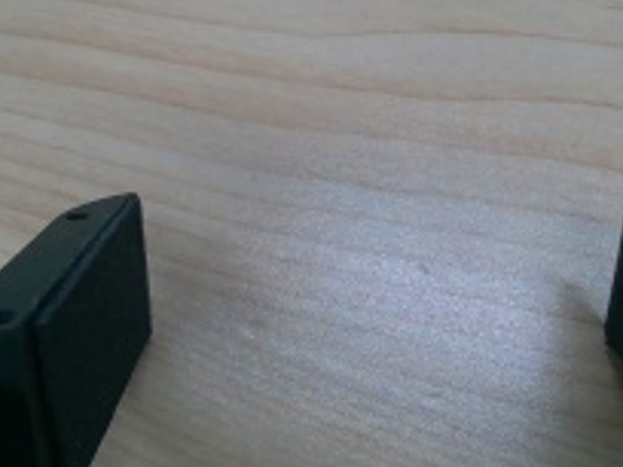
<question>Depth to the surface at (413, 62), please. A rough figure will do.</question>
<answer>13 centimetres.</answer>
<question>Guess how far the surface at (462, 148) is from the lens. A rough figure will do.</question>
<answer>12 centimetres.</answer>
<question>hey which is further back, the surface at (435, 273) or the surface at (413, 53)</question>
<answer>The surface at (413, 53).</answer>
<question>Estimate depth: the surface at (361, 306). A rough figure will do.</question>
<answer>10 centimetres.</answer>
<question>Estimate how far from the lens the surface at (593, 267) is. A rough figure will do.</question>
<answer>11 centimetres.</answer>
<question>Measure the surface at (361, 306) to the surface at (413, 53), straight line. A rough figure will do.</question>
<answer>5 centimetres.</answer>
